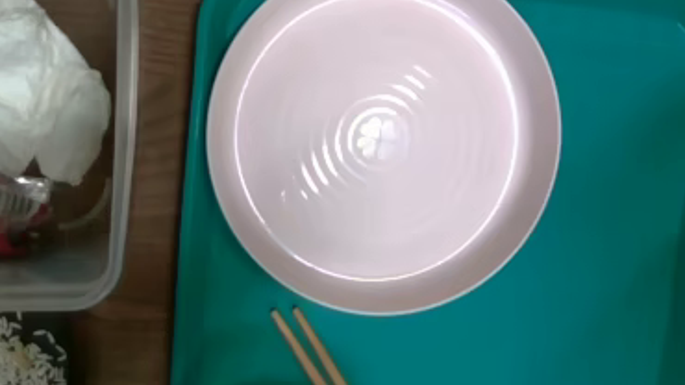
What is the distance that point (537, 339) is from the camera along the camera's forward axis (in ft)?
1.200

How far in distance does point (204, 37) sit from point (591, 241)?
0.248 metres

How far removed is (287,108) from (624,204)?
204 mm

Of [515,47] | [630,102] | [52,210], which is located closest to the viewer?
[52,210]

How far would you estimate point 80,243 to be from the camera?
30.9cm

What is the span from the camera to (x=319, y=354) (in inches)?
13.28

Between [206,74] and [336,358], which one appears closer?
[206,74]

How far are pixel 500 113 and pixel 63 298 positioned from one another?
0.244 m

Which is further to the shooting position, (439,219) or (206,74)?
(439,219)

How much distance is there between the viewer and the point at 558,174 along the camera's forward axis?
0.361 m

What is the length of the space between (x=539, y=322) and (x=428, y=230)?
90 mm

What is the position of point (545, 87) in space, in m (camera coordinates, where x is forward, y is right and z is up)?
(0.334, 0.105, 0.055)

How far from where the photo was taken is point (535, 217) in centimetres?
33.7

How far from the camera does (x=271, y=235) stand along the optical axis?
32.1 centimetres

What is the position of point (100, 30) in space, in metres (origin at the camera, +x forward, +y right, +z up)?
(0.307, -0.128, 0.086)

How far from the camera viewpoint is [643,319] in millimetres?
378

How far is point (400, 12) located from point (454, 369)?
0.666ft

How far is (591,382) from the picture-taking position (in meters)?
0.374

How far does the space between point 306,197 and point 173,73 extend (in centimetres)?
9.8

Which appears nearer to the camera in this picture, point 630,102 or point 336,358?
point 336,358

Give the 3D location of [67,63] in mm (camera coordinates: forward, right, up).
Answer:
(285, -136, 64)

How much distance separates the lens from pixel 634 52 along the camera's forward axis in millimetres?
365

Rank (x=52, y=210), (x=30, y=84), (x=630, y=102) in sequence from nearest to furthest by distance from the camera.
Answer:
1. (x=30, y=84)
2. (x=52, y=210)
3. (x=630, y=102)
